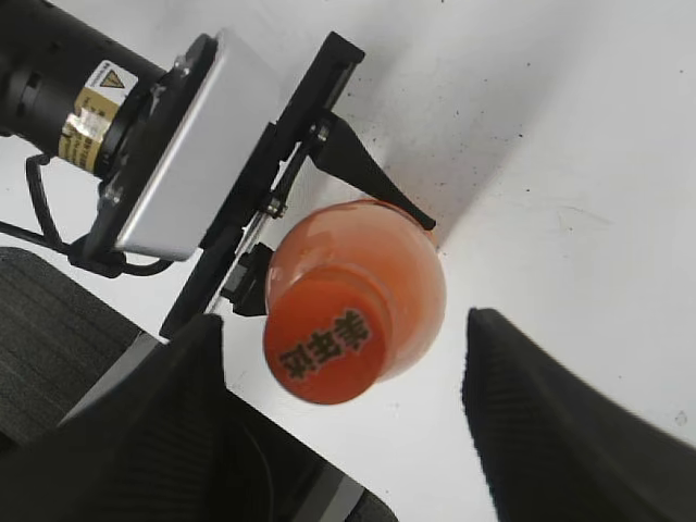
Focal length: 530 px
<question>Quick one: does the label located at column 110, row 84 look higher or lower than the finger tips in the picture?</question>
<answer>In the picture, the label located at column 110, row 84 appears higher than the finger tips.</answer>
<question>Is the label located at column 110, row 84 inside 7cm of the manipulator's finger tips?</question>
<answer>no</answer>
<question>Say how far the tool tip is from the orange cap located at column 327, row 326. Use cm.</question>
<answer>Looks like 0.8cm.</answer>
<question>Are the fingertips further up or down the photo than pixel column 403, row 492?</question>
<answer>The fingertips are further up in the photo.</answer>
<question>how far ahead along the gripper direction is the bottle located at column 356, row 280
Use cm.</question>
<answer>1.0cm from the fingertips.</answer>
